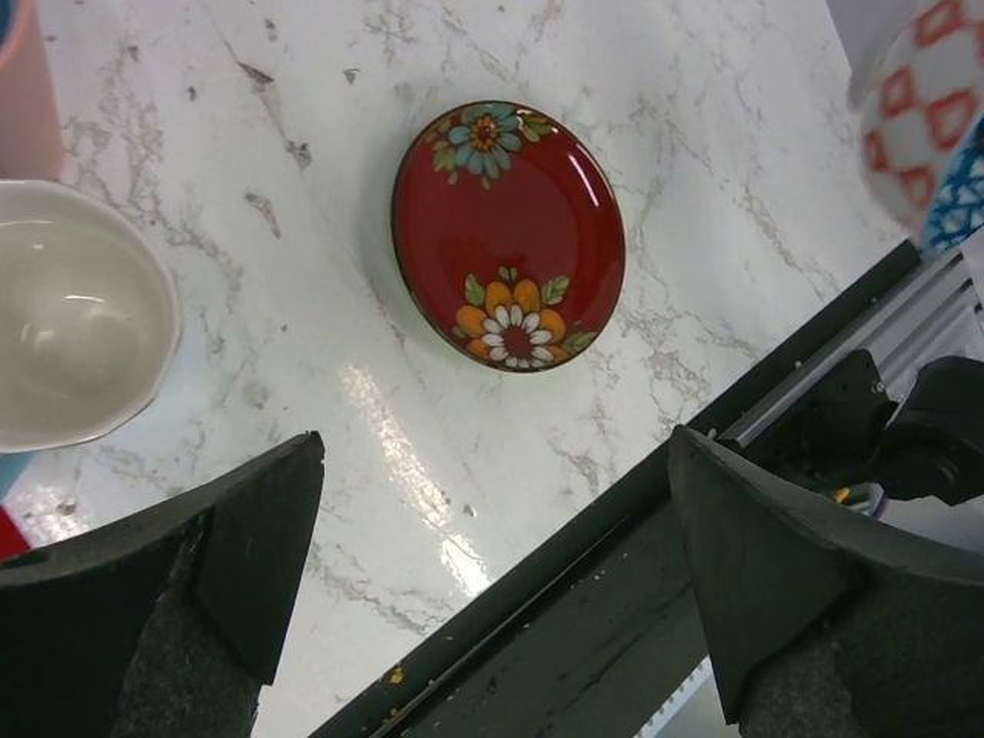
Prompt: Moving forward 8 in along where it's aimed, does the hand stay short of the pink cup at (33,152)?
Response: nope

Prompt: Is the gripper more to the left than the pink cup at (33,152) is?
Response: nope

